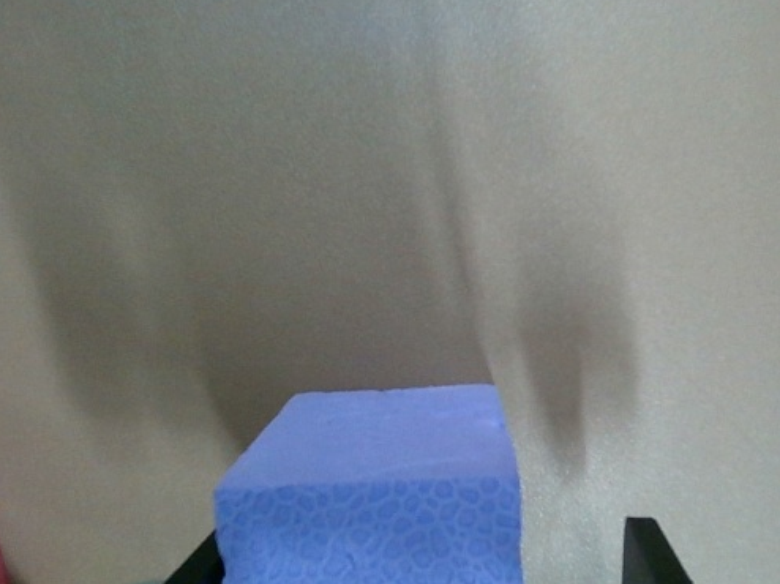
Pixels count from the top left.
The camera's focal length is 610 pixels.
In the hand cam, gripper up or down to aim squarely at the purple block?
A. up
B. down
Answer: A.
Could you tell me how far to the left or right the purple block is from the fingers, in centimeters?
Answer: 1.2 centimetres left
